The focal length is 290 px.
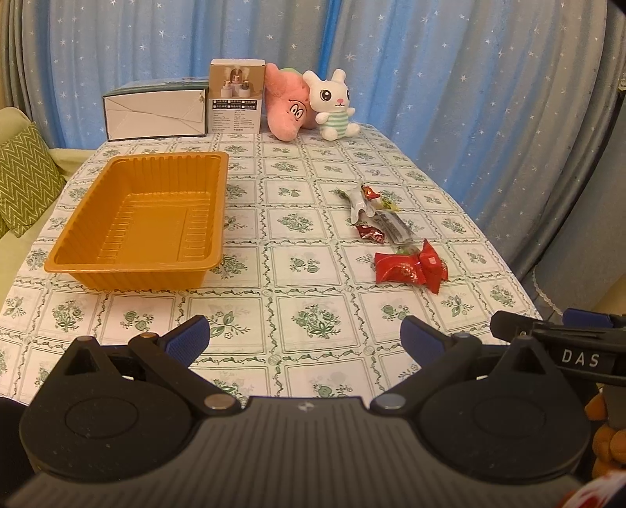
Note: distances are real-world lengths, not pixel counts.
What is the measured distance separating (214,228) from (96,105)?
45.69 inches

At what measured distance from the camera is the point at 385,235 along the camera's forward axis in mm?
456

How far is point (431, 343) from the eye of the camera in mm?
101

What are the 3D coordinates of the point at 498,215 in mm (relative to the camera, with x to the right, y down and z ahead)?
(874, -141, 1110)

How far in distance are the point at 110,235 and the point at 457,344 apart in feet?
1.470

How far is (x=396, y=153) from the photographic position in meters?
0.720

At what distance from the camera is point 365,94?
2.772 feet

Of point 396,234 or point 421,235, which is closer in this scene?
point 396,234

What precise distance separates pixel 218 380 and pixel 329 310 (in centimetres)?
14.9

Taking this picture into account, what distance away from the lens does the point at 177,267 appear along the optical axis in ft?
0.864

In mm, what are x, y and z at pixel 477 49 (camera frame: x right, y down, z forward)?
(573, -661, 681)

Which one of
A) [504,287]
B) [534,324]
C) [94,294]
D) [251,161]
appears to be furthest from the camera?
[251,161]

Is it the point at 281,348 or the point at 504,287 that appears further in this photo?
the point at 504,287

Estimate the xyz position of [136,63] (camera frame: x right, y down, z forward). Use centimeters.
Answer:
(-62.7, -68.0, 79.0)

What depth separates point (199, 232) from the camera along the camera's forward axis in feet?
1.313

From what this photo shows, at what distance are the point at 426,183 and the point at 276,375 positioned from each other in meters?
0.545

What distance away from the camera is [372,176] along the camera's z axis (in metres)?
0.599

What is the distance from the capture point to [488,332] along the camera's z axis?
330mm

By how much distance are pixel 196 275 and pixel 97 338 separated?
14.0cm

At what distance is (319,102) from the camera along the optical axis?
0.658 m

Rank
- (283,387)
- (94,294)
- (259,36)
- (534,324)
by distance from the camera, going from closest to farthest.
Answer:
(534,324), (283,387), (94,294), (259,36)

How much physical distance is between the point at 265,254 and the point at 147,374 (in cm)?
31.9

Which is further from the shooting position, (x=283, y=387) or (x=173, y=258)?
(x=173, y=258)
